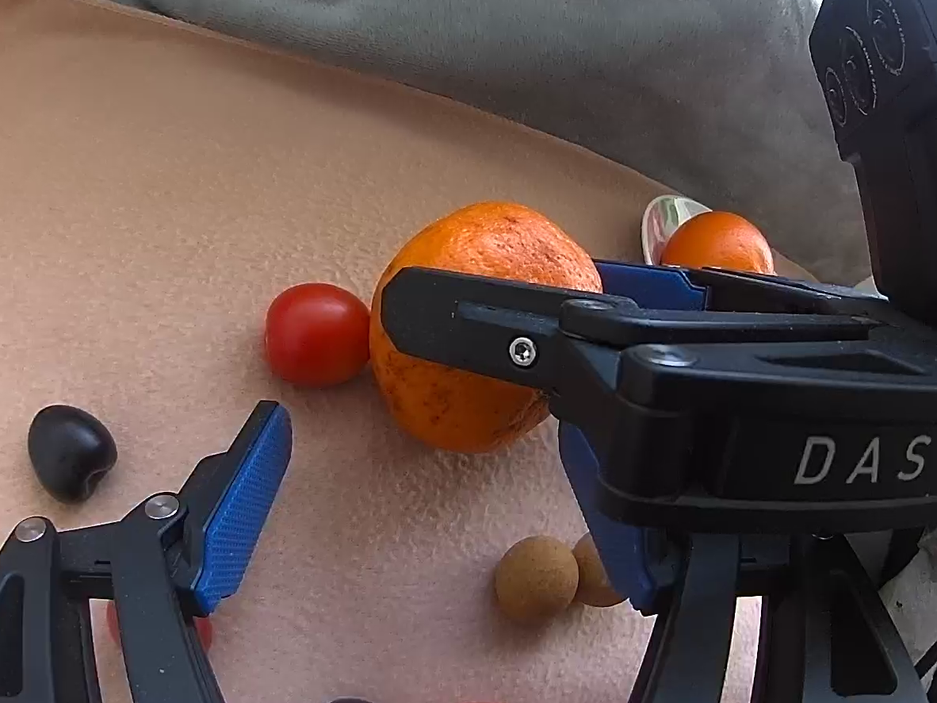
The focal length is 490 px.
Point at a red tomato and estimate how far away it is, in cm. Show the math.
Position in the image: (315, 324)
Edge pixels: (314, 386), (319, 283)
Apparent size = sqrt((319 - 314)^2 + (386 - 283)^2) = 103 px
True size ≈ 2.9 cm
Distance from the camera = focal length * true size / apparent size = 490 * 2.9 / 103 = 13.8 cm
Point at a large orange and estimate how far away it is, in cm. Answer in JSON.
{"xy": [457, 410], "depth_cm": 11.3}
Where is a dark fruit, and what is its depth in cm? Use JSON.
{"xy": [69, 446], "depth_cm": 8.7}
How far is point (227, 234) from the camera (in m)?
0.155
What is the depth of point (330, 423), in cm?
13.7
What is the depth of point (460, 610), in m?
0.118
